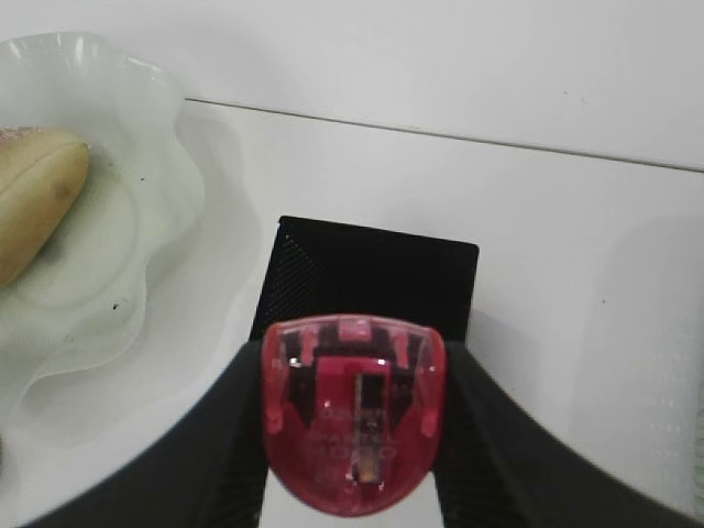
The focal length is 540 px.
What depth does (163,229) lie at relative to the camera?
1.062 ft

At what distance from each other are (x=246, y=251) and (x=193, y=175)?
0.055m

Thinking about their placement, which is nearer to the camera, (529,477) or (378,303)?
(529,477)

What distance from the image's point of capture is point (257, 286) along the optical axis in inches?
11.96

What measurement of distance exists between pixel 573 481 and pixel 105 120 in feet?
1.150

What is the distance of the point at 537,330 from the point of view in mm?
270

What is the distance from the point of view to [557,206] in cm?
28.6

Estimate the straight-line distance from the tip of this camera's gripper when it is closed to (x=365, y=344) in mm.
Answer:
19

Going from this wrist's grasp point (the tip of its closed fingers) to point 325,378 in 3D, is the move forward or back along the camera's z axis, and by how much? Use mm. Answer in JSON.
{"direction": "back", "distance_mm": 20}

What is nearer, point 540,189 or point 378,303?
point 378,303

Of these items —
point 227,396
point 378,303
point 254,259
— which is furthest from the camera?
point 254,259

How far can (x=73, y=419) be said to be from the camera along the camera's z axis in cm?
29.9

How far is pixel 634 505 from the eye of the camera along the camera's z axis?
6.2 cm

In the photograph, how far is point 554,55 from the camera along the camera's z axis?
12.32 inches

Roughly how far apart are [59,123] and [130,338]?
177 millimetres

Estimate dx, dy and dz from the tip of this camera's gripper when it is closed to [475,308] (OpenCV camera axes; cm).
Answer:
(6.4, 0.9, 15.8)

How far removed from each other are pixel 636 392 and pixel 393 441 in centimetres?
19.7

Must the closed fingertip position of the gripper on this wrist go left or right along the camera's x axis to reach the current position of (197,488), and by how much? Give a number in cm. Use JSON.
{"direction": "left", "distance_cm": 1.8}

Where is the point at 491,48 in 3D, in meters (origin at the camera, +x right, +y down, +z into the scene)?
(0.081, -0.115, 0.322)

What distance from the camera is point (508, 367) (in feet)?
0.878

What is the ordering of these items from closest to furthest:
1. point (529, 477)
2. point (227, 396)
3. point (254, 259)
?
point (529, 477)
point (227, 396)
point (254, 259)

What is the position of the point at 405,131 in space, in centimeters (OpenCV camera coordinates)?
(3.0, -6.5, 31.7)

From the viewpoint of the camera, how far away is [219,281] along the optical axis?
1.014ft

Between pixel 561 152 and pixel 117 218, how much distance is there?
0.265 metres

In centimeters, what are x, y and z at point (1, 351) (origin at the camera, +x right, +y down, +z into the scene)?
(-20.6, 6.4, 31.8)

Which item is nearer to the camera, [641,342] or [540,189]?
[641,342]

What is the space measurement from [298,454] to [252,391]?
0.018 m
